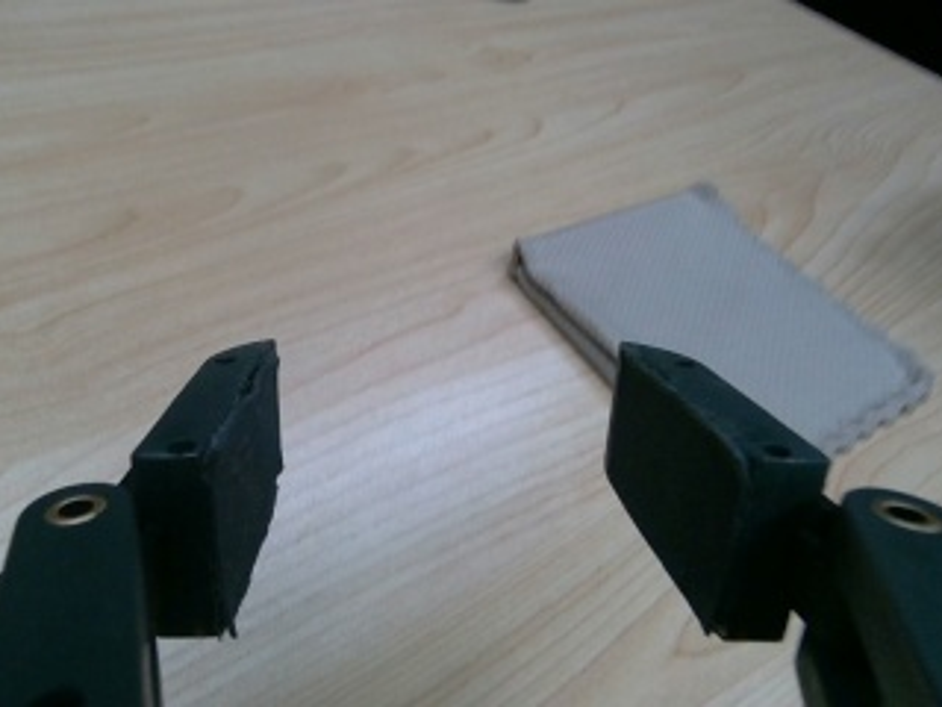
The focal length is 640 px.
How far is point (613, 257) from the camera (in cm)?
26.5
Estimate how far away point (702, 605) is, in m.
0.073
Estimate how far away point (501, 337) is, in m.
0.231
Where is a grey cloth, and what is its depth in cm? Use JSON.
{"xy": [657, 275], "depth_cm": 26.3}
